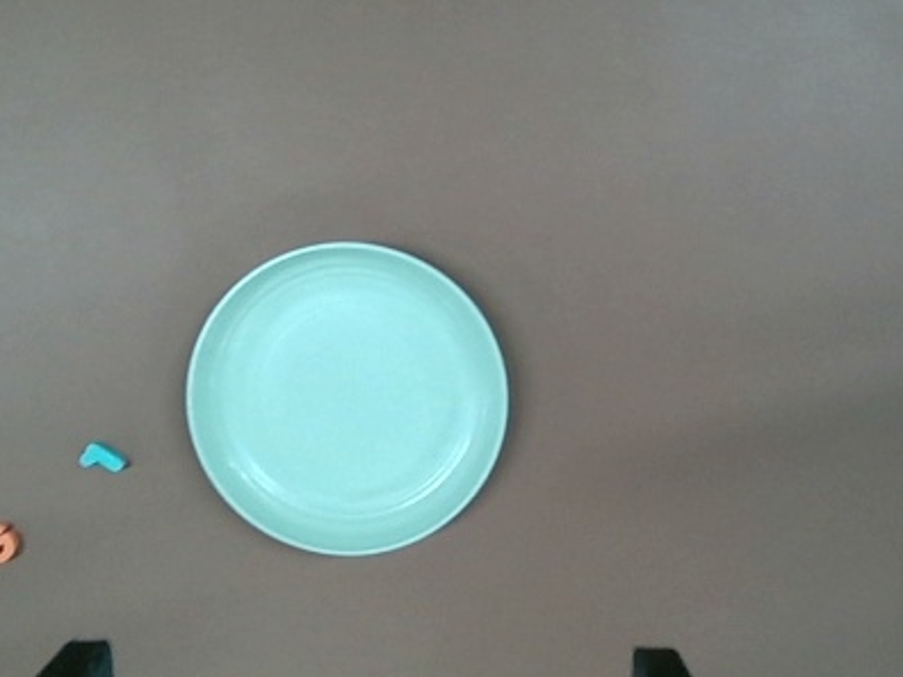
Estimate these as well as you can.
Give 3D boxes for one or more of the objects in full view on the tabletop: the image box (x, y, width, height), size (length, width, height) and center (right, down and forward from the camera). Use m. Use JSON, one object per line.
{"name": "turquoise plate", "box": [187, 242, 322, 314], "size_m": [0.197, 0.195, 0.019], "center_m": [-0.065, 0.041, 0.565]}

